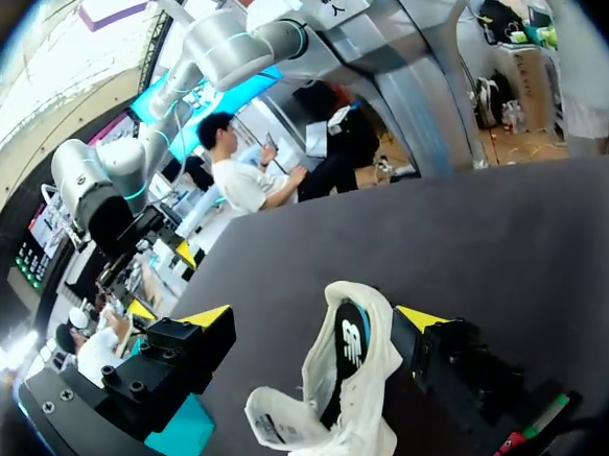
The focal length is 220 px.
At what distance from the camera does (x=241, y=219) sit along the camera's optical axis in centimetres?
97.3

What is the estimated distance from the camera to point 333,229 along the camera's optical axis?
1.643 ft

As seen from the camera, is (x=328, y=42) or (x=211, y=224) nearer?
(x=328, y=42)

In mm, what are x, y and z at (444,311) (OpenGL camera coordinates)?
(181, -110, -231)

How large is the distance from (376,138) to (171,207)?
495.6cm

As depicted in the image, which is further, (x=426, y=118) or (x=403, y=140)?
(x=403, y=140)

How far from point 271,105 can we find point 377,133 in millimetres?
1336

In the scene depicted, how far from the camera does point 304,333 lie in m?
0.352

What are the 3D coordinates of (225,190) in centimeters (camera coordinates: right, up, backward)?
(-44.1, 20.7, -115.9)

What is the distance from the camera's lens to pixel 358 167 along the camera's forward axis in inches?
87.88

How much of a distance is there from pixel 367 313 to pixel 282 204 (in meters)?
1.098

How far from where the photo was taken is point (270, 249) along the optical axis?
0.623 meters

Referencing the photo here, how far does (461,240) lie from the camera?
277 millimetres

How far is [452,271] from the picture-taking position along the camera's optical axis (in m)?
0.258

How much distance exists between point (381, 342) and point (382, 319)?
2.5 centimetres

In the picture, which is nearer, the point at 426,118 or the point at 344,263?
the point at 344,263

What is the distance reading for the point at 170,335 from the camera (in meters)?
0.064

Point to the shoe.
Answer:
(342, 389)
